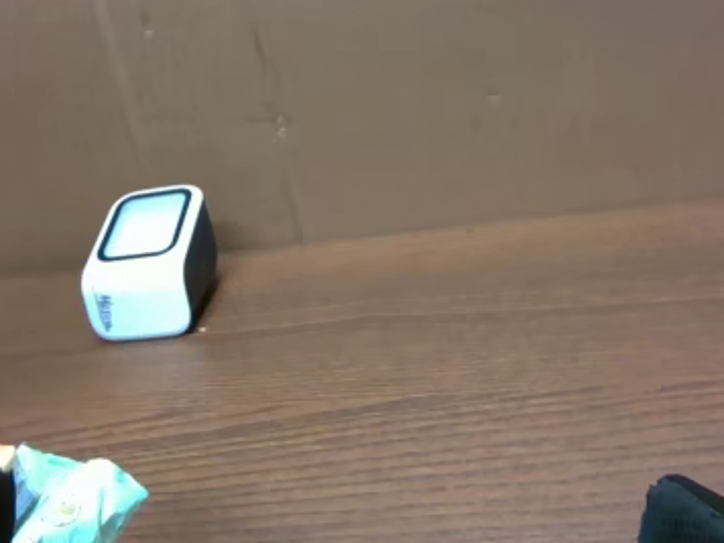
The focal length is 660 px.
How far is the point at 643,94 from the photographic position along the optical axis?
0.55 meters

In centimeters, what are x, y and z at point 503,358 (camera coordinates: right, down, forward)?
(9.0, 5.6, 42.8)

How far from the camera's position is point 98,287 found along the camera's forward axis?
20.10 inches

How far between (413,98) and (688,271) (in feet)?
0.85

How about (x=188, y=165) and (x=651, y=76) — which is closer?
(x=651, y=76)

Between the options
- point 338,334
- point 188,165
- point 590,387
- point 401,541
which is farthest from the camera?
point 188,165

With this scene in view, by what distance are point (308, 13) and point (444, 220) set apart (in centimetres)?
22.3

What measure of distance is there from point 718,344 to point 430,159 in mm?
288

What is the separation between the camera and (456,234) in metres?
0.61

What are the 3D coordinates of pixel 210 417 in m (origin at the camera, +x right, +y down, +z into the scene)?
(-0.098, 0.094, 0.423)

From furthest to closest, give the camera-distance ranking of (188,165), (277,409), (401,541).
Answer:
(188,165)
(277,409)
(401,541)

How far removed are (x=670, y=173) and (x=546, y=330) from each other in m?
0.23

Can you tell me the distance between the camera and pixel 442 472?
0.35 meters

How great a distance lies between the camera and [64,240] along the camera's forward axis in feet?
2.28

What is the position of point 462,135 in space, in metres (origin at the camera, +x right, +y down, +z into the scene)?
(0.088, -0.121, 0.587)

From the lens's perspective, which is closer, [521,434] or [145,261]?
[521,434]

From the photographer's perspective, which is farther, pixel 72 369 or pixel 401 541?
pixel 72 369

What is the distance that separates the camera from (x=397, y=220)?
0.63 metres

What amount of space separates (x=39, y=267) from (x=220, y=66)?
1.057 ft

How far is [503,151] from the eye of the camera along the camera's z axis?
59.0 cm

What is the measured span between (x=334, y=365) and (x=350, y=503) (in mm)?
128

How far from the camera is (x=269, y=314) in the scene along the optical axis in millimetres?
534

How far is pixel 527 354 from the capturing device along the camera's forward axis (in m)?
0.43
